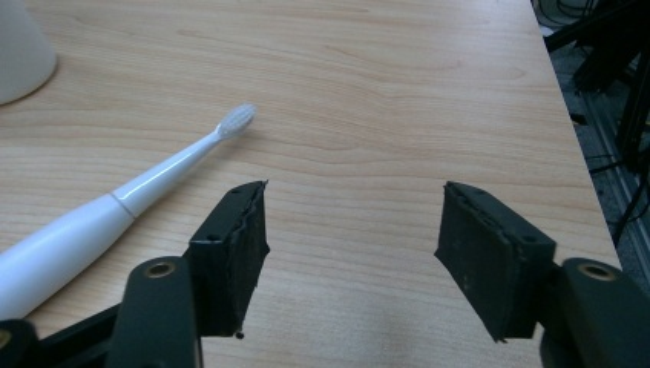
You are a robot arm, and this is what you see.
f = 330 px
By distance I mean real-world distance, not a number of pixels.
The spot at pixel (219, 220) and the spot at pixel (43, 16) are 12.6 inches apart.
The distance from the spot at pixel (54, 276) to the spot at pixel (371, 338) is 5.1 inches.
The spot at pixel (54, 276) sits 5.3 inches from the camera.
The nearer to the camera, of the spot at pixel (219, 220) and the spot at pixel (336, 62), is the spot at pixel (219, 220).
Subtracting the depth of the spot at pixel (548, 175) from that of the spot at pixel (43, 16) gives 3.7 inches.
